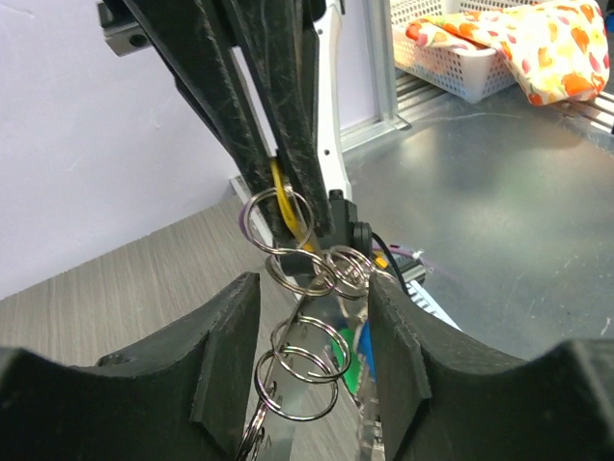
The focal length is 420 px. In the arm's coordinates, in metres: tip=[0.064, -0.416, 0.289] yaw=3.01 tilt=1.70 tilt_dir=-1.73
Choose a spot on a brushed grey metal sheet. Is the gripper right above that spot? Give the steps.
Brushed grey metal sheet: at (568, 253)
Spot straight below the gripper: (312, 281)
Gap right in the image ≈ 0.225 m
Gap up in the image ≈ 0.227 m
Image right, in the arm's axes = (cos(yaw), sin(yaw)) = (cos(3.01), sin(3.01)) = (-0.991, 0.131)
Image up, in the arm's axes = (-sin(yaw), cos(yaw)) = (-0.131, -0.991)
Move = gap right * image right + gap up * image up = 0.225 * (-0.991, 0.131) + 0.227 * (-0.131, -0.991) = (-0.253, -0.195) m
Target = tip + move = (0.064, -0.416) + (-0.253, -0.195) = (-0.189, -0.611) m
Length of the move = sqrt((-0.253)^2 + (-0.195)^2) = 0.319 m
Lined up (within 0.02 m)? 0.319 >= 0.02, so no
